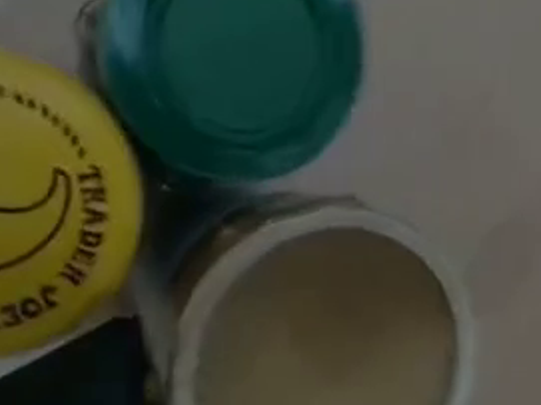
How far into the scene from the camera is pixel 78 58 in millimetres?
205

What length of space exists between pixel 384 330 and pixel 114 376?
0.051m

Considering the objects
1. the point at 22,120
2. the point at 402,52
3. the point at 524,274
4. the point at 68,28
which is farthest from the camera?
the point at 524,274

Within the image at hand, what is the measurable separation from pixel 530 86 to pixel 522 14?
0.027 metres

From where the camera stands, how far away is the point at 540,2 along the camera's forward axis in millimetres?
248

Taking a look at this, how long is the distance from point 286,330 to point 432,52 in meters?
0.156

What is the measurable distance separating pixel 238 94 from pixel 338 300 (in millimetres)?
40

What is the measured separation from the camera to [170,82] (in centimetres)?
10.6

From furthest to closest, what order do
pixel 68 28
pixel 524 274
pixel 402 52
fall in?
pixel 524 274 > pixel 402 52 > pixel 68 28

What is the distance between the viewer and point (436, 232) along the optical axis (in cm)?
24.4

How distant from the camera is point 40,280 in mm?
102

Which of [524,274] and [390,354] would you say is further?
[524,274]

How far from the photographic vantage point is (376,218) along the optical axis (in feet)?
0.373

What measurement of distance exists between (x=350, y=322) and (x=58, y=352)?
5.2 centimetres

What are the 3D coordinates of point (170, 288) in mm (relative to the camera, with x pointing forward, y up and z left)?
(113, -15, 17)

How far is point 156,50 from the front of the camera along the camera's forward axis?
105mm

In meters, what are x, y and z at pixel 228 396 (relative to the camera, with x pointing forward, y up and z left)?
(0.111, -0.034, 0.007)

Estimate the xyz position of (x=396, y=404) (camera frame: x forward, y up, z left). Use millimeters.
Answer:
(120, -38, -24)

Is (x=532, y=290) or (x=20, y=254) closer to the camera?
(x=20, y=254)

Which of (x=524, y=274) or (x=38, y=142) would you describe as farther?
(x=524, y=274)

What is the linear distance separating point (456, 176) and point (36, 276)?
7.08 inches

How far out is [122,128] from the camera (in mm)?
110

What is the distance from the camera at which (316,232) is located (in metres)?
0.112
